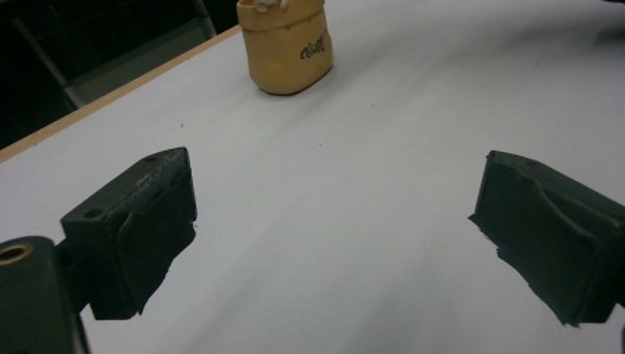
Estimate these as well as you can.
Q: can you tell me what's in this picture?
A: a robot gripper's two dark fingers are open over a white tabletop, with a tan bag-like container standing near the table's far edge.
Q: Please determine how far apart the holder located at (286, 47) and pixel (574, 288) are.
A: about 25.5 cm
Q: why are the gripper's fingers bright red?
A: they aren't red, they're dark, almost black
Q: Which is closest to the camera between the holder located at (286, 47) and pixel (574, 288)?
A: pixel (574, 288)
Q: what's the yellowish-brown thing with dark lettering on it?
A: it looks like a small fabric bag or pouch with some dark writing on its side.
